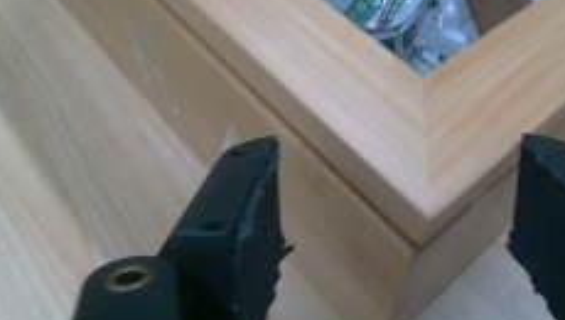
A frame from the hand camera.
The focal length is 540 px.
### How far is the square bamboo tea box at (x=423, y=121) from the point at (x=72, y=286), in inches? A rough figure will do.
5 inches

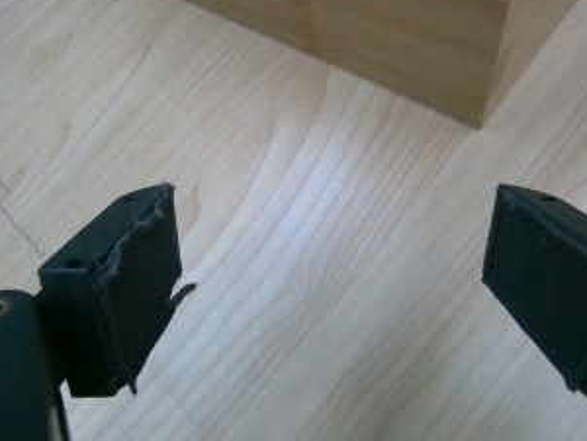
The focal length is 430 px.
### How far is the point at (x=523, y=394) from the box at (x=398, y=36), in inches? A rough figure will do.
5 inches

